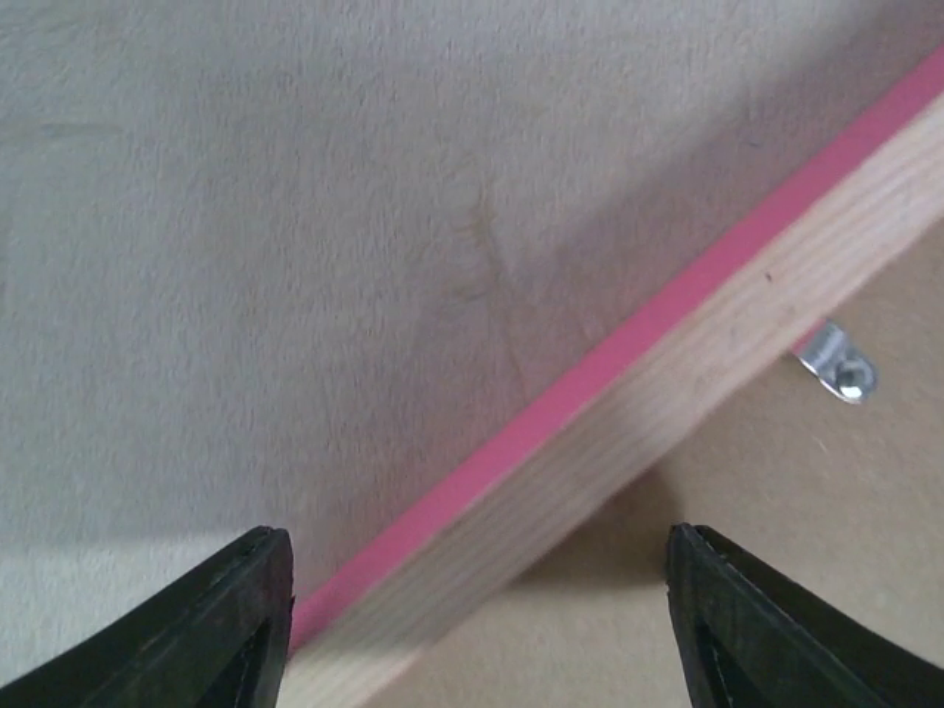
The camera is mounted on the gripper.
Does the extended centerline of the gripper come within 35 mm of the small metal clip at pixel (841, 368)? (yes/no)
No
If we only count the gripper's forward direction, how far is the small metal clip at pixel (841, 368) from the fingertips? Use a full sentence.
Along the gripper's pointing direction, the small metal clip at pixel (841, 368) lies ahead of the fingertips by 16 mm.
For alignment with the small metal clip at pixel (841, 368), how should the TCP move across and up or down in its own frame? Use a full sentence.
The alignment correction needed for the small metal clip at pixel (841, 368) in the gripper's frame is 61 mm right and 28 mm up.
